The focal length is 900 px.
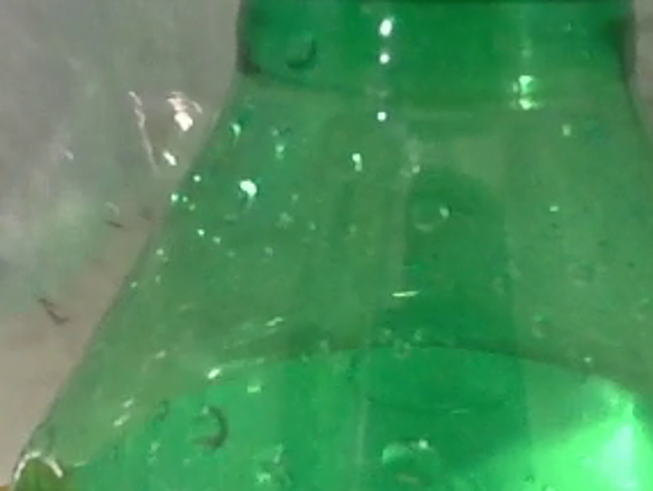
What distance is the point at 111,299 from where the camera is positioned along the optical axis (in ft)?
0.34

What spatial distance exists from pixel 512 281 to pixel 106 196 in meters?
0.05

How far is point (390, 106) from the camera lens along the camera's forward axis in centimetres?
6.4

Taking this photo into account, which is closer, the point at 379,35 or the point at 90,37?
the point at 379,35

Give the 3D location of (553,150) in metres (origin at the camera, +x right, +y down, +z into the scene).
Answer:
(0.016, -0.007, 0.064)

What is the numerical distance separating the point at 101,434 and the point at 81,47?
4.3 cm

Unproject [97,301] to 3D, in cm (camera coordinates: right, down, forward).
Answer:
(-2.5, 0.6, 10.3)

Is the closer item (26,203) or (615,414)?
(615,414)

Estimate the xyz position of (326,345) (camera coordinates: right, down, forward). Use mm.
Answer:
(0, 6, 61)

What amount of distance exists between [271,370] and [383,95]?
2.1cm

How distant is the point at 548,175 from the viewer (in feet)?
0.21

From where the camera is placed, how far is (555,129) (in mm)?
64

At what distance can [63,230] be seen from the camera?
0.330 feet

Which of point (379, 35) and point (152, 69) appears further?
point (152, 69)

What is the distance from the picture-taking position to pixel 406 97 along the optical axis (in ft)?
0.21

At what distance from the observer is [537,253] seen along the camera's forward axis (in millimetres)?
62

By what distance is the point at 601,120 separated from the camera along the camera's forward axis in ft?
0.22

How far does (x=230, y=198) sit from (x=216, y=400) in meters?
0.02

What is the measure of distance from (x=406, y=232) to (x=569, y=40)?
0.02 meters

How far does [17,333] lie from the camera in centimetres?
10.6
